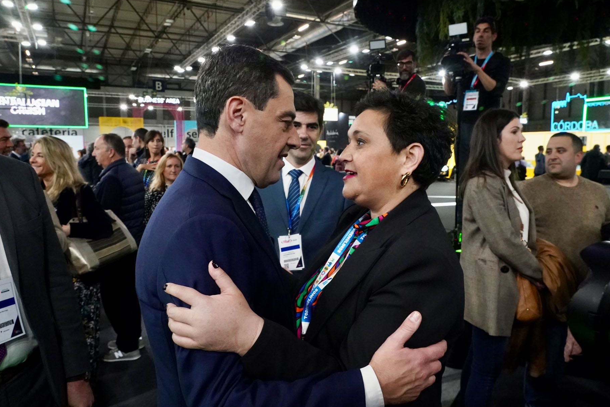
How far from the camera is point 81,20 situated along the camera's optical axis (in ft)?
43.7

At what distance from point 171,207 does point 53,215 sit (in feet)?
4.57

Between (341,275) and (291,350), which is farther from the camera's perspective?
(341,275)

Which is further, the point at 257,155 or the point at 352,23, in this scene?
the point at 352,23

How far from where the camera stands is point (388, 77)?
17960 millimetres

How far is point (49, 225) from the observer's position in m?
1.40

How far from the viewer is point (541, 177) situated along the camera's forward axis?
2563mm

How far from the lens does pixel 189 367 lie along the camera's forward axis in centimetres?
82

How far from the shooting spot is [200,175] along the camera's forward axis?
96 centimetres

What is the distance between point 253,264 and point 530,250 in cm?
168

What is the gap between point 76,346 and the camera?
1.39 metres

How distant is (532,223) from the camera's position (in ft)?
6.94

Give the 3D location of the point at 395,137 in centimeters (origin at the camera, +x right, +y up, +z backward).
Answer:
(29, 21, -130)

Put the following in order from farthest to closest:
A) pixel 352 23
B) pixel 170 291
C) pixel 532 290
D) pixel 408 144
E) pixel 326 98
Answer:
pixel 326 98
pixel 352 23
pixel 532 290
pixel 408 144
pixel 170 291

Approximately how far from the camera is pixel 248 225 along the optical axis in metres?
0.95

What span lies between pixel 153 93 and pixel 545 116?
1571 centimetres

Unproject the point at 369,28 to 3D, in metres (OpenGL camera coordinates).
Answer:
(0.54, 1.46, -3.39)

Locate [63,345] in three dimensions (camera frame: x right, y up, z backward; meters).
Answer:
(-0.80, -0.47, -1.37)

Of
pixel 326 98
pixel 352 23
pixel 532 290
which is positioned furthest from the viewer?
pixel 326 98

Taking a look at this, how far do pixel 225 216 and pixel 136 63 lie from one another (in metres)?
21.7

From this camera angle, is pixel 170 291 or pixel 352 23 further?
pixel 352 23

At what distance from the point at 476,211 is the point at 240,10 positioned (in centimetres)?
1245

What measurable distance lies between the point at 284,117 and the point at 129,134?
1922cm
